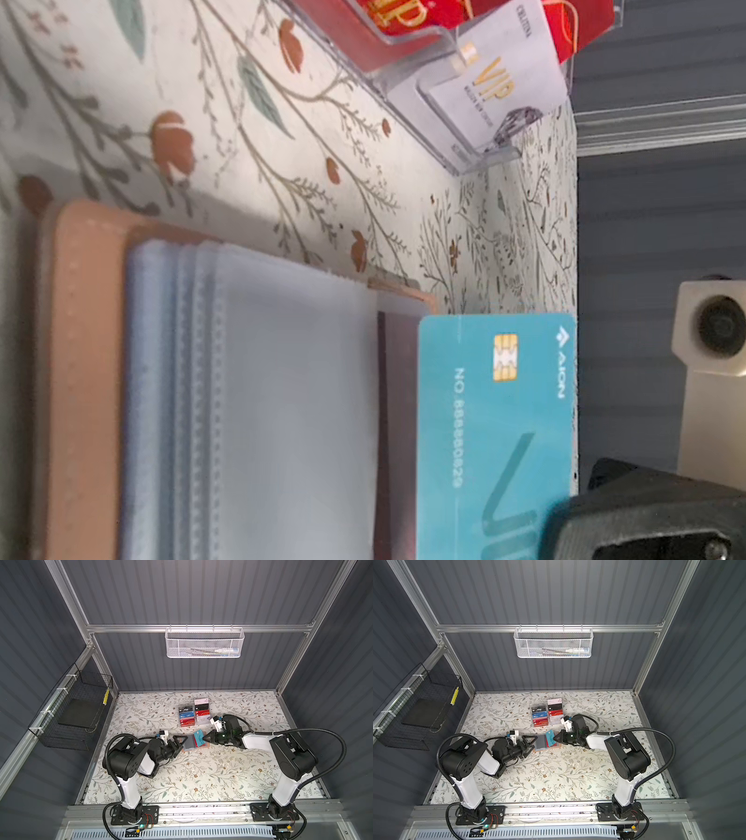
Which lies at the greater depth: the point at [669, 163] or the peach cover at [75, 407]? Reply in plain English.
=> The point at [669, 163], I'd say.
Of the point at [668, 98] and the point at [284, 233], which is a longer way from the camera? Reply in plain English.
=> The point at [668, 98], it's more distant.
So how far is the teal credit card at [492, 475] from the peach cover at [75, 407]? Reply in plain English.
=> It comes to 9.9cm.
